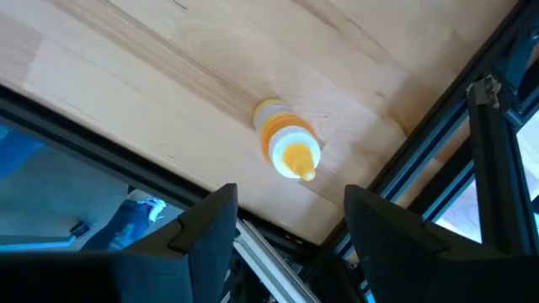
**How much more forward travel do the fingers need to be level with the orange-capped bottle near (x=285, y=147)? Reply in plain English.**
I'd say 44 mm.

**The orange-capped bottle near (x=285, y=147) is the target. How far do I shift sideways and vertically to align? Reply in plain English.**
Move 1 mm to the left and 4 mm up to align with the orange-capped bottle near (x=285, y=147).

